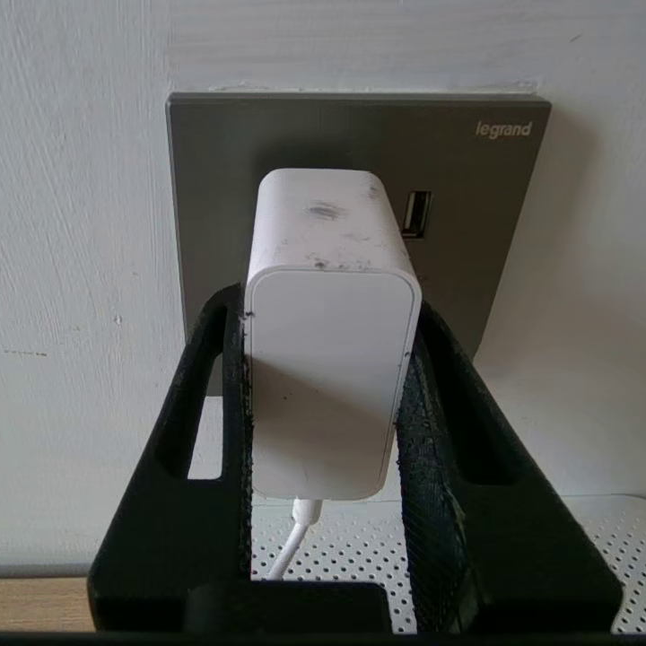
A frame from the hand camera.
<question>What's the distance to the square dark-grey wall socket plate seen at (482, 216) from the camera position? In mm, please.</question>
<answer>approximately 144 mm</answer>
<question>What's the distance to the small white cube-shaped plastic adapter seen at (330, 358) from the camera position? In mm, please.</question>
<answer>approximately 103 mm</answer>
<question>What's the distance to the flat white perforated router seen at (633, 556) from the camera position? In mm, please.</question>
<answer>approximately 201 mm</answer>
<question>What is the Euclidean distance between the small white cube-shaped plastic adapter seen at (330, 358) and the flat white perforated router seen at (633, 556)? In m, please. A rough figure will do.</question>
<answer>approximately 0.17 m</answer>
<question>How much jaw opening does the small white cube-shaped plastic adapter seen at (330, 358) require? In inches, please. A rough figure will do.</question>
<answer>approximately 1 in</answer>
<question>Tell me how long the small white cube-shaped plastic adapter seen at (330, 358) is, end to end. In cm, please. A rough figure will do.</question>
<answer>approximately 7 cm</answer>
